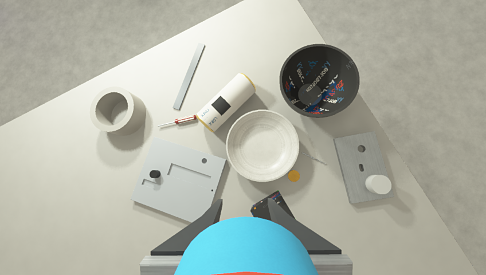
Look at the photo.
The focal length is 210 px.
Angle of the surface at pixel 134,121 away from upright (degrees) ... 0
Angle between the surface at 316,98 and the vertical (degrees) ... 89
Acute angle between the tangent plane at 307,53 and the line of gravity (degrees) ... 14
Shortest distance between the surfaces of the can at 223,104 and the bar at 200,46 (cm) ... 6
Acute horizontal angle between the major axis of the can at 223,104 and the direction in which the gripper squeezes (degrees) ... 44
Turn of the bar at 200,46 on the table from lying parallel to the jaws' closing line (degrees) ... 70
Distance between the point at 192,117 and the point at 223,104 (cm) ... 9
